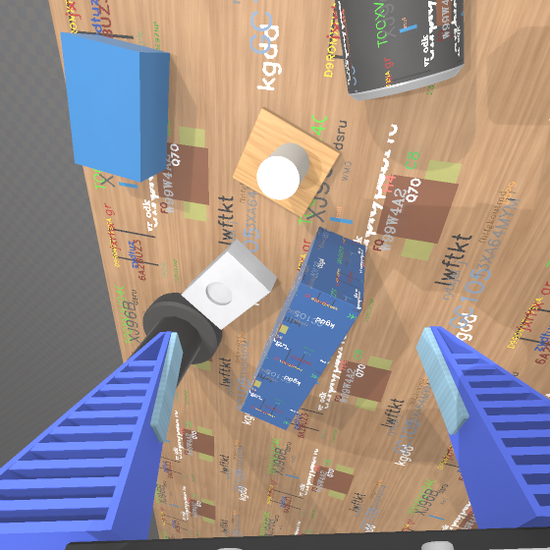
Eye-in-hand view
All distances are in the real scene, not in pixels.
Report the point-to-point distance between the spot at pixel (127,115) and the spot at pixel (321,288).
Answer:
0.189m.
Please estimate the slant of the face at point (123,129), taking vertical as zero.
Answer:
90 deg.
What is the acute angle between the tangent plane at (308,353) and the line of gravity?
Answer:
90 deg.
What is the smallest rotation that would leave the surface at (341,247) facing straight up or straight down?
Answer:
90 deg.
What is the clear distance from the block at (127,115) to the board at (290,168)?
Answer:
0.064m.
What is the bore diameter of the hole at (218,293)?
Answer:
0.027m.
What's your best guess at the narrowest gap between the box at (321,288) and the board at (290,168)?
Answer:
0.018m.
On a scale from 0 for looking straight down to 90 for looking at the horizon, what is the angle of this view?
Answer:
34 deg.
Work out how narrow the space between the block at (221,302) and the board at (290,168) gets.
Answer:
0.056m.
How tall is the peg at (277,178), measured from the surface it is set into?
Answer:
0.045m.
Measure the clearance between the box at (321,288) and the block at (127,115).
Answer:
0.147m.
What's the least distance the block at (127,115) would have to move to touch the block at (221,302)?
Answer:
0.089m.
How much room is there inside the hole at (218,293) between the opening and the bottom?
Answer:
0.004m.
